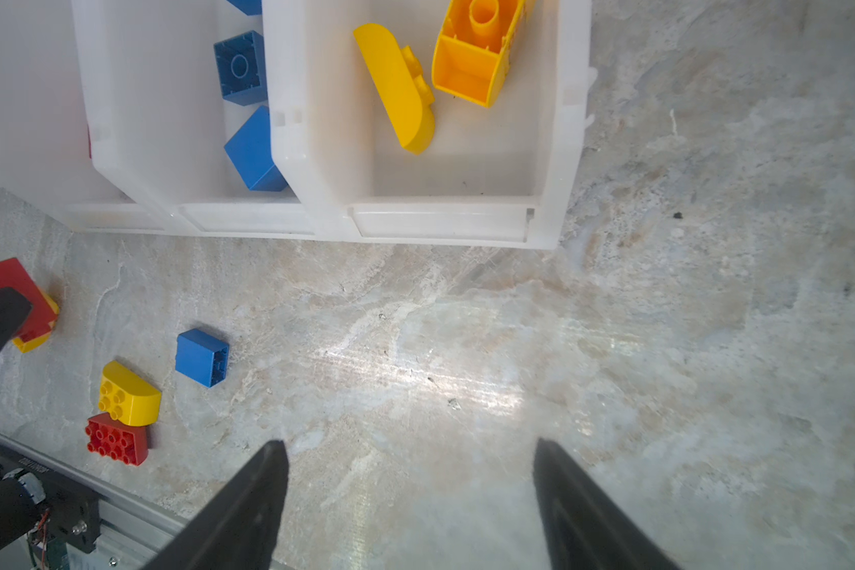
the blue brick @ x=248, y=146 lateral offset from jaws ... 10cm left
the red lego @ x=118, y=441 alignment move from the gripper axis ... 27cm left / 20cm down
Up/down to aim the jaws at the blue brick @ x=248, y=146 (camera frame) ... Up
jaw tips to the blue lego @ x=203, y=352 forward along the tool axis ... 16cm
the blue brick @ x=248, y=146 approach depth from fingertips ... 16cm
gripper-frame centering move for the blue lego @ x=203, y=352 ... 16cm left / 10cm down
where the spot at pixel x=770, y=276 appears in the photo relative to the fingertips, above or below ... Above
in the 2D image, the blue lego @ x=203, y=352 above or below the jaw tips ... Above
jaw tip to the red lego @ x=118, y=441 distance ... 37cm
